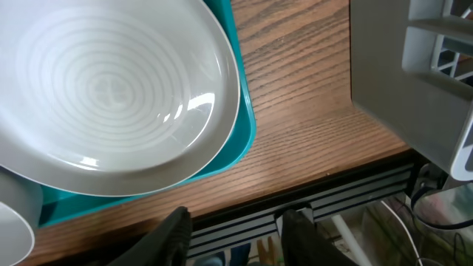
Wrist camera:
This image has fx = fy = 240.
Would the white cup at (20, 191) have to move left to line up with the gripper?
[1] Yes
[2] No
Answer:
2
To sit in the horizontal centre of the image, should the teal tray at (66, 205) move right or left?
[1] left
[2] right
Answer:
2
